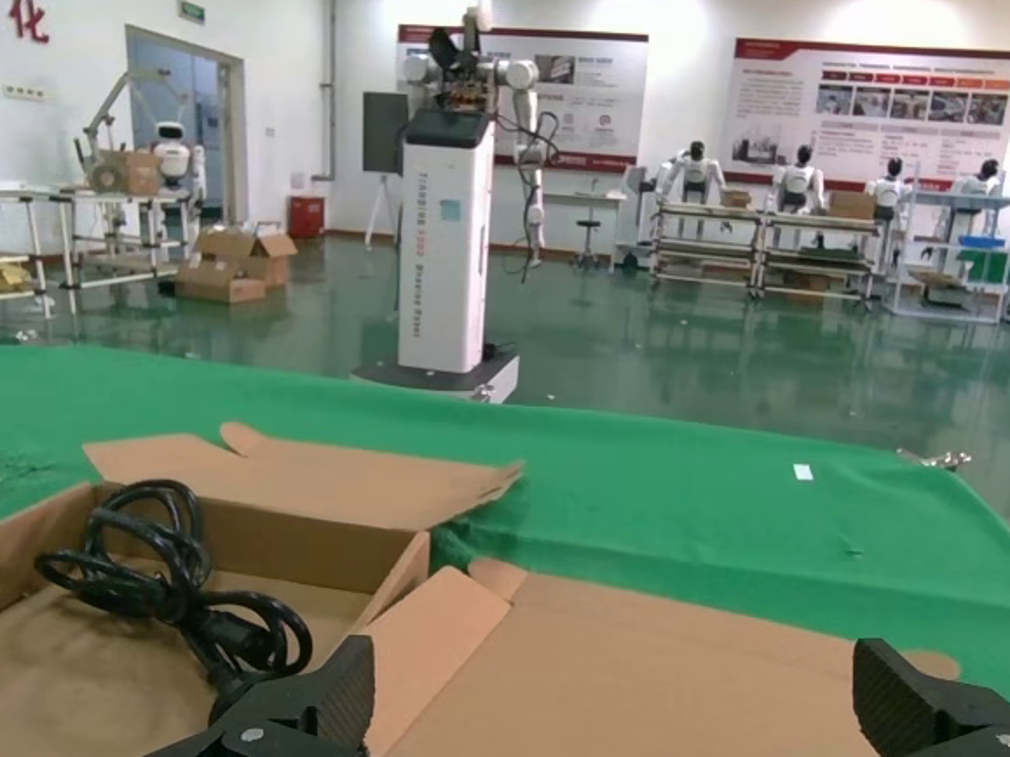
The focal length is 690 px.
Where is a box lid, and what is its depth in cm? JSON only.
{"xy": [300, 478], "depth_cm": 60.2}
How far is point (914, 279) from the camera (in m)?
5.890
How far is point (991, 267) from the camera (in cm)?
540.4
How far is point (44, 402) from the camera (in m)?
0.731
